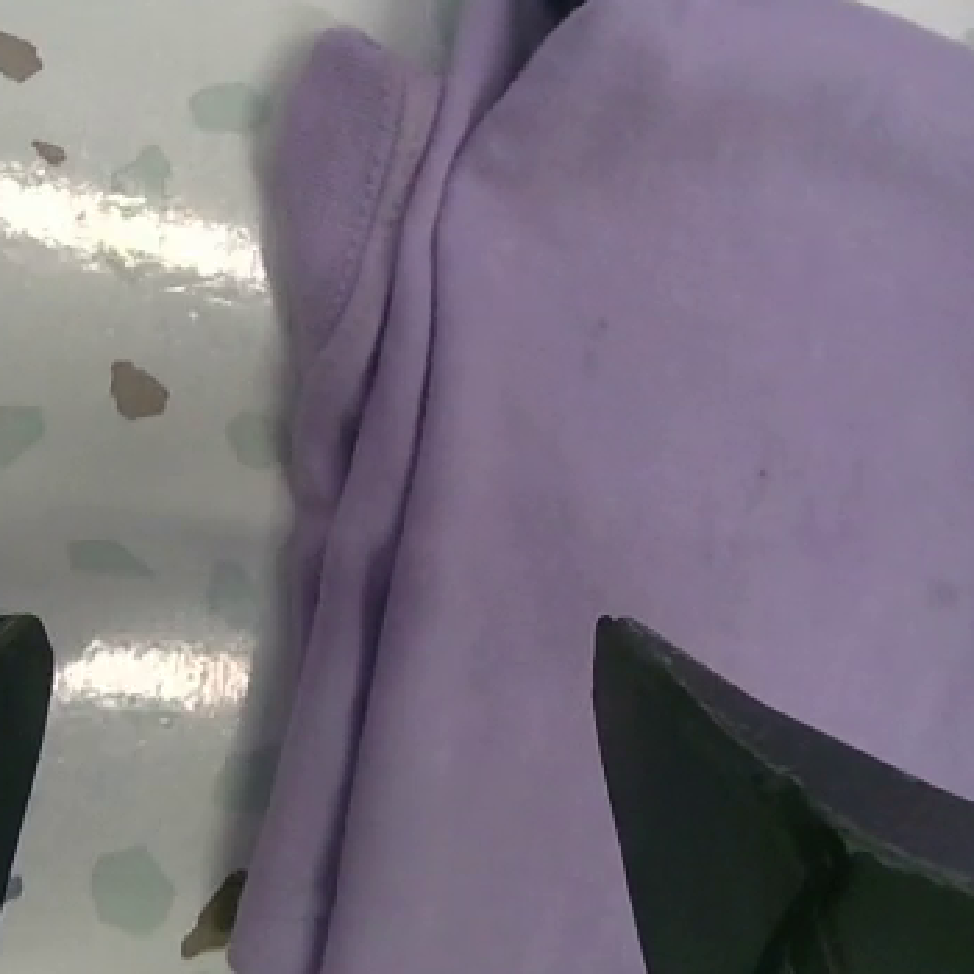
[request] Verify: TCP axis passes within 2 in of the lavender cloth at [677, 338].
[reply] No
[request] What's the remaining forward stroke to the lavender cloth at [677, 338] in inches? Reply in plain English.
[reply] Estimated 3 in.
